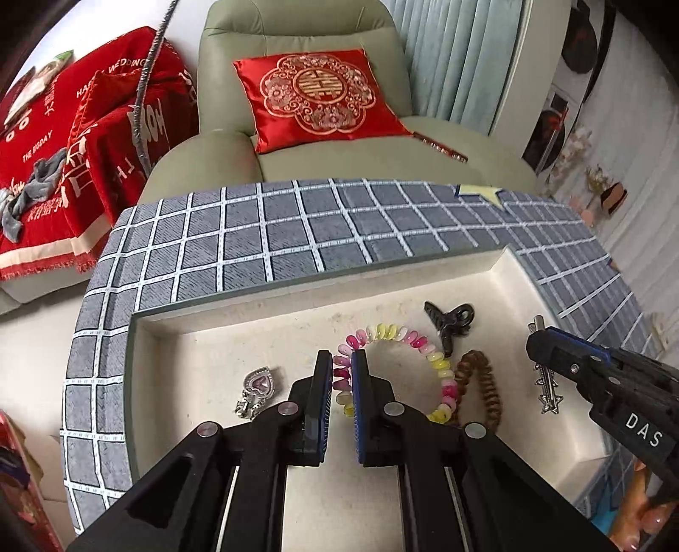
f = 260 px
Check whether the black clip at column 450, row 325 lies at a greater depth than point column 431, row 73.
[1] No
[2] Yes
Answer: 1
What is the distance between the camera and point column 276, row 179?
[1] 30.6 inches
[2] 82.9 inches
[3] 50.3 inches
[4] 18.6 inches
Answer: 4
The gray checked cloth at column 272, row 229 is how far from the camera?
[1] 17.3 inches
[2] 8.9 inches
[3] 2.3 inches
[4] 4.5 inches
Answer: 2
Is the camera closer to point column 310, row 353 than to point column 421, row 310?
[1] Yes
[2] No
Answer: 1
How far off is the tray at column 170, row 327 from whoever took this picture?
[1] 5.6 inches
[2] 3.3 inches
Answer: 1
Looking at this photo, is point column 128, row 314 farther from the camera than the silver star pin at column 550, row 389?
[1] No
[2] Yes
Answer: 2
